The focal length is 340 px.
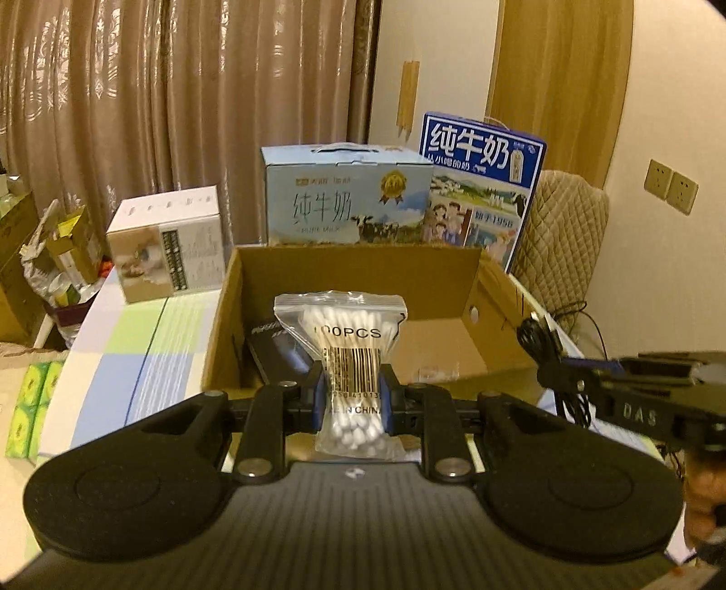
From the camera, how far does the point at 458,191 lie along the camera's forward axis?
586mm

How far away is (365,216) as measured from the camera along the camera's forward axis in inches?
21.21

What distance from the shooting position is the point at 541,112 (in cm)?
61.0

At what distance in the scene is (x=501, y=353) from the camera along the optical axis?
15.94 inches

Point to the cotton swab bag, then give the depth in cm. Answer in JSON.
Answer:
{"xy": [344, 344], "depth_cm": 15.2}

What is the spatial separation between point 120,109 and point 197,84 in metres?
0.346

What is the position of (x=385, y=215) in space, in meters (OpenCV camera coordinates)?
(0.050, -0.120, 0.551)

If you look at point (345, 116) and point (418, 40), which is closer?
point (418, 40)

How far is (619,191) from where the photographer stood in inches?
28.89

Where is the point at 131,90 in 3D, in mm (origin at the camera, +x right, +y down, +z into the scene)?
(-906, -801, 975)

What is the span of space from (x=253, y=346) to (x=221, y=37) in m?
1.234

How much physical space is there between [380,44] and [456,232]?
0.922 metres

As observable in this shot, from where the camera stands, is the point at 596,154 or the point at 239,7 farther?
the point at 239,7

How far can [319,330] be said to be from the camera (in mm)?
158

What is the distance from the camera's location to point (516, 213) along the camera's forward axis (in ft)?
1.864

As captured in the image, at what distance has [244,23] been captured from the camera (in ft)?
3.164

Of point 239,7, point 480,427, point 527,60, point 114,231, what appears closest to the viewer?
point 480,427

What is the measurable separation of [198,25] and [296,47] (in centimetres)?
42.2
